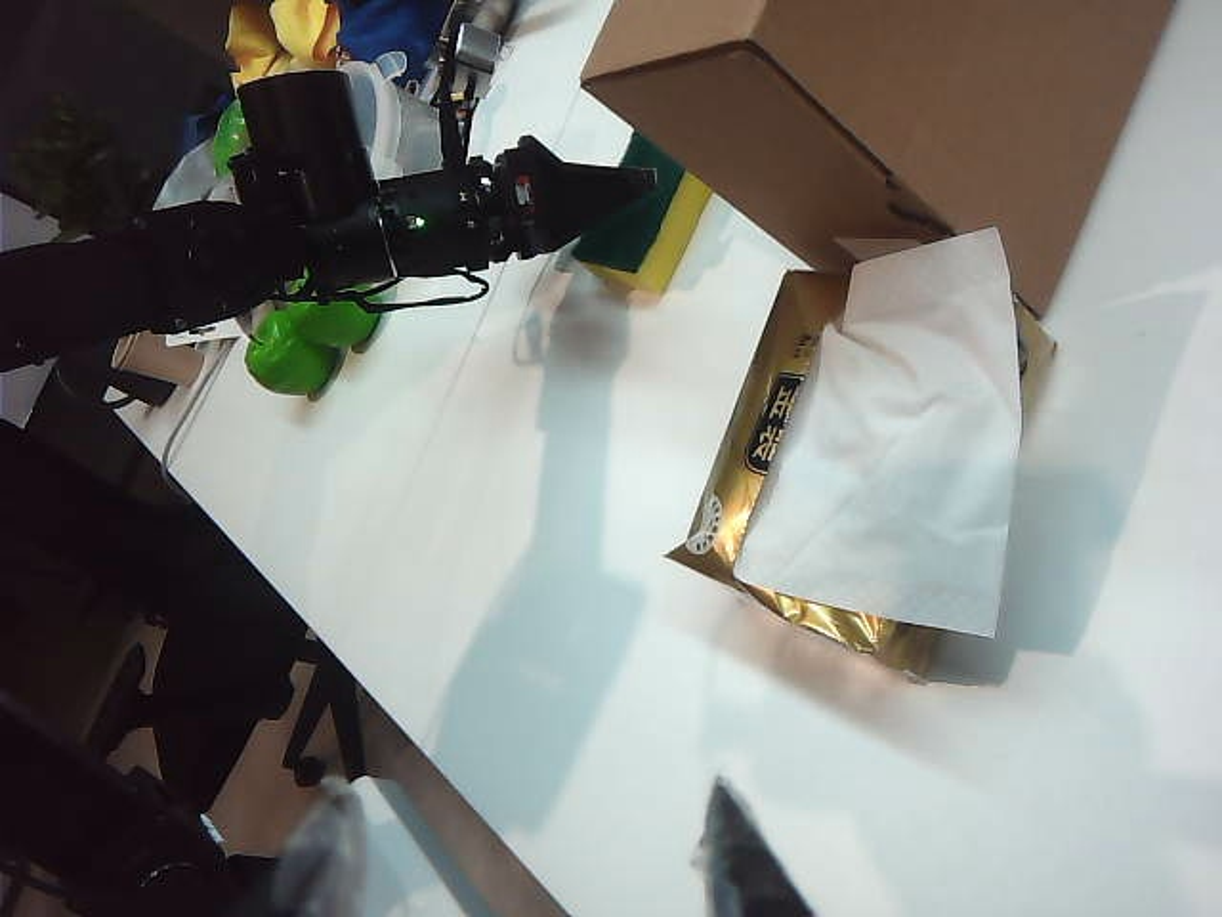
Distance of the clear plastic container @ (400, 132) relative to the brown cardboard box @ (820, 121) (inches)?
24.2 inches

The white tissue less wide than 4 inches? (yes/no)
Yes

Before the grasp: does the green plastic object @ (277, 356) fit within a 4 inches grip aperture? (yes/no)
Yes

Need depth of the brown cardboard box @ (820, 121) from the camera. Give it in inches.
10.0 inches

